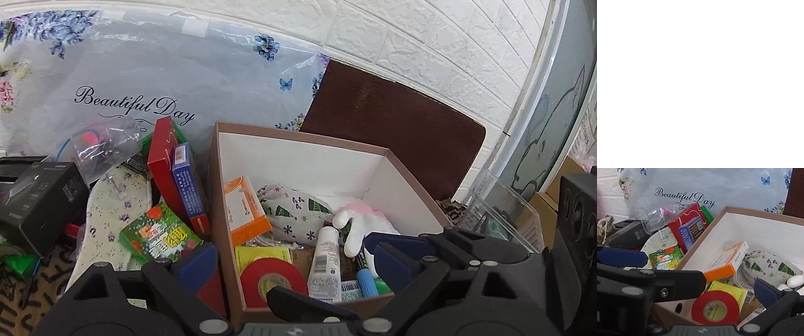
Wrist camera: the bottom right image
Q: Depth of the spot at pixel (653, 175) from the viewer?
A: 38.2 cm
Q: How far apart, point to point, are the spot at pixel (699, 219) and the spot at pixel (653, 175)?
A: 19.0 cm
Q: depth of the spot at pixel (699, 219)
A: 31.8 cm
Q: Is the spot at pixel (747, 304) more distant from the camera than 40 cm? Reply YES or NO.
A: NO
